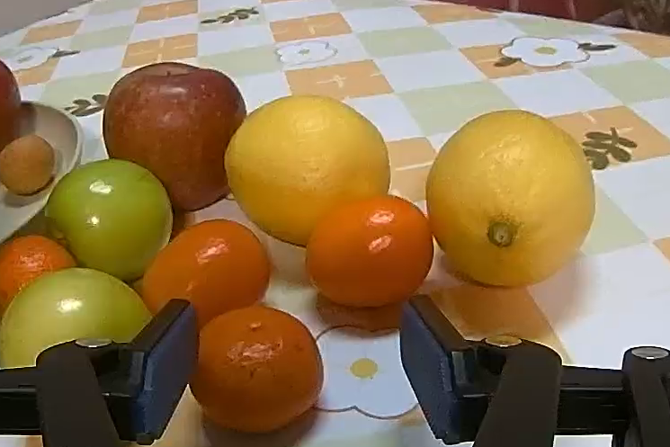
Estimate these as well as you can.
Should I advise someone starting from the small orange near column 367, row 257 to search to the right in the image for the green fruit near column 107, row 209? no
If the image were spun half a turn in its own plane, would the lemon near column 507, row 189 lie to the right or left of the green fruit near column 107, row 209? left
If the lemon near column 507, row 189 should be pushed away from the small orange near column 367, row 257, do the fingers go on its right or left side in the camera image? left
